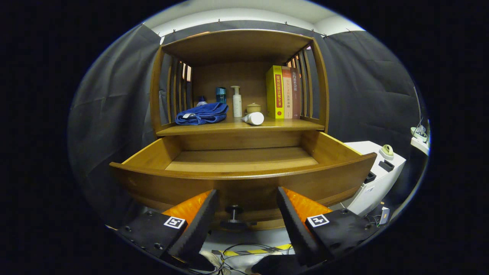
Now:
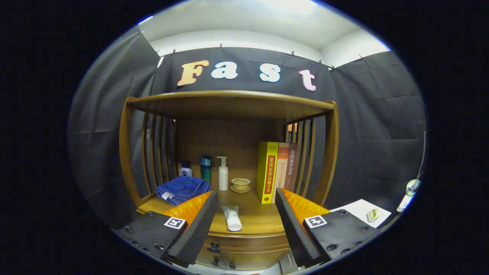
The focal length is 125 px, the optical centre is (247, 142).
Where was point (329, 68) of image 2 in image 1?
[322, 35]
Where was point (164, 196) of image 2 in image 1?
[185, 116]
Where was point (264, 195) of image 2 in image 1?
[277, 109]
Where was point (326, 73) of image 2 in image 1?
[319, 38]
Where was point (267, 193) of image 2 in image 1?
[279, 107]
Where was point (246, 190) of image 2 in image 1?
hidden
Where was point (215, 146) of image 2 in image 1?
[228, 81]
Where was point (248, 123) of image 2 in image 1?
[254, 62]
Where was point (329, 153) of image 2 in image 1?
[318, 61]
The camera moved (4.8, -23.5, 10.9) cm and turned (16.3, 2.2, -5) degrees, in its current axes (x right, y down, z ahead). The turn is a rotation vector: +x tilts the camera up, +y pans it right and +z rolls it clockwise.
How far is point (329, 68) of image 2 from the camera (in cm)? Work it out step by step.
In image 1: (322, 35)
Lens distortion: too large to triangulate
Depth: about 109.6 cm
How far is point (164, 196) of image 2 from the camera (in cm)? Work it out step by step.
In image 1: (185, 116)
Lens distortion: too large to triangulate
Depth: about 33.2 cm
